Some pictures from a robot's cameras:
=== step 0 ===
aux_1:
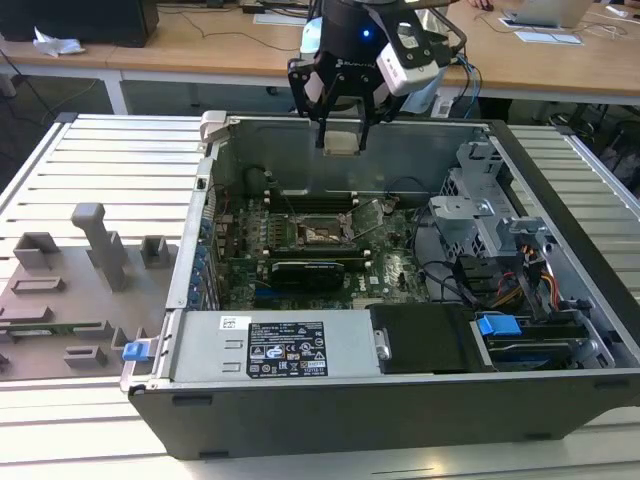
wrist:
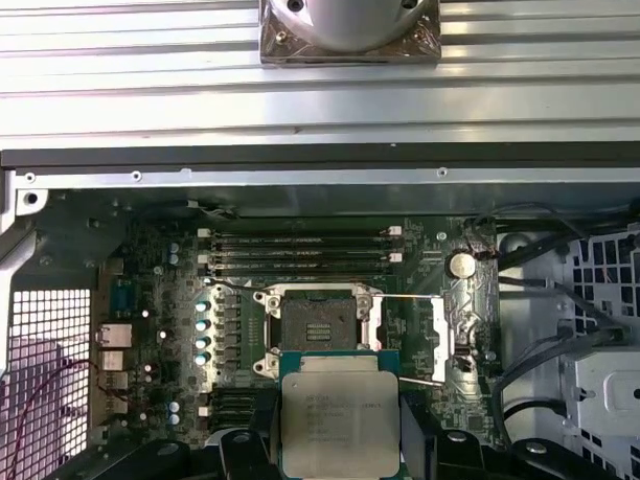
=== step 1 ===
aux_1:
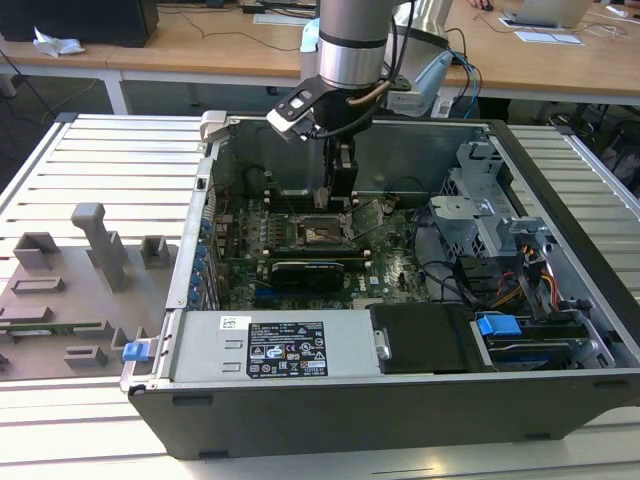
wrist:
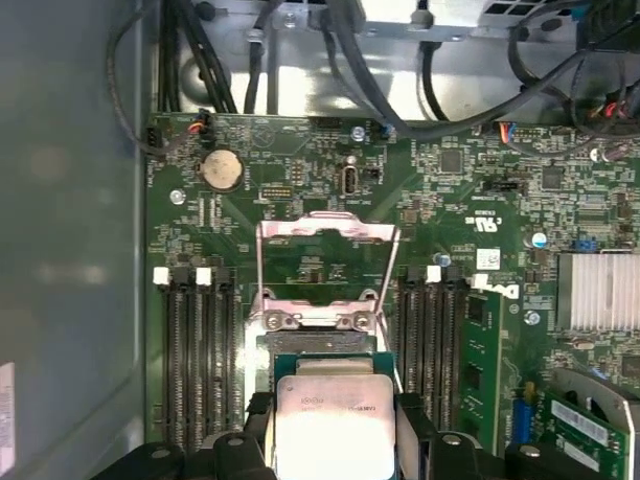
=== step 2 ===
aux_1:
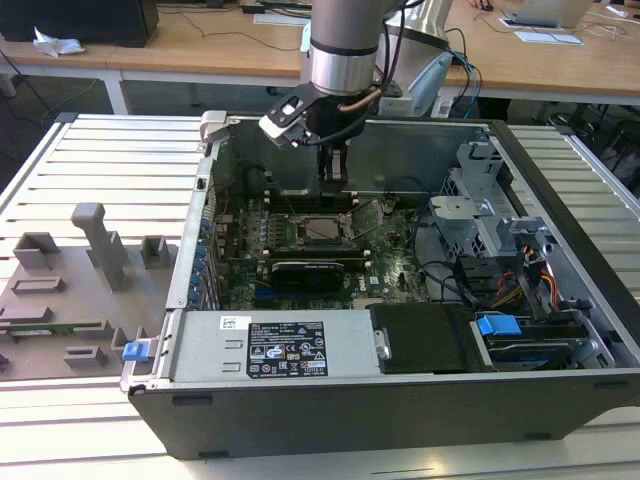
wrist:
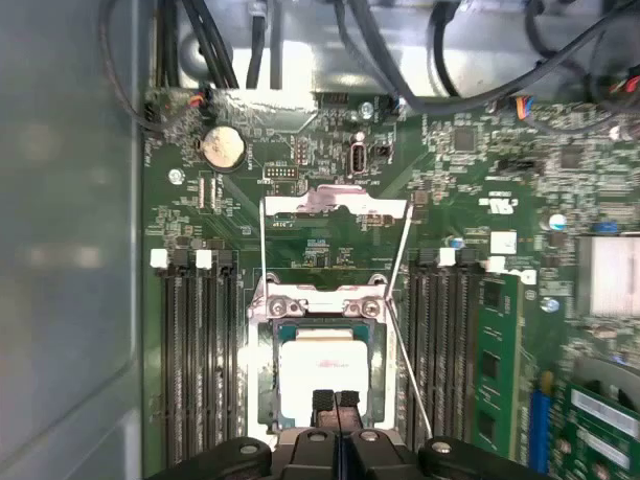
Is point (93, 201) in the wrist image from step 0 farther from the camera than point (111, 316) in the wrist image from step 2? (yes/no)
Yes
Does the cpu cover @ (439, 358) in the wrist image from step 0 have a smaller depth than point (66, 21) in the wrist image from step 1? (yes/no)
No
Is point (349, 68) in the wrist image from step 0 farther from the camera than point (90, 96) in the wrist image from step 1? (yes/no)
Yes
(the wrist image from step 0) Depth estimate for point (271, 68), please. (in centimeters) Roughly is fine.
About 37 centimeters
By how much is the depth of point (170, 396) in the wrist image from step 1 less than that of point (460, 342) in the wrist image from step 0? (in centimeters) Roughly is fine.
11 centimeters
